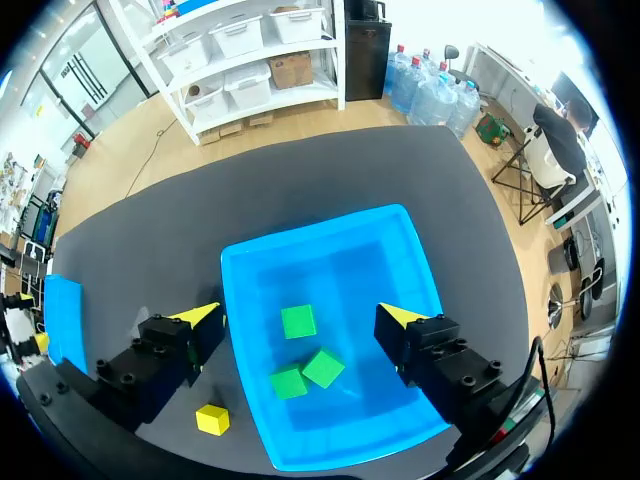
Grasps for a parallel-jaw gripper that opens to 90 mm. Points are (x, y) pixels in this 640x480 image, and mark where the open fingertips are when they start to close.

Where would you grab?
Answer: [[279, 323], [326, 316]]

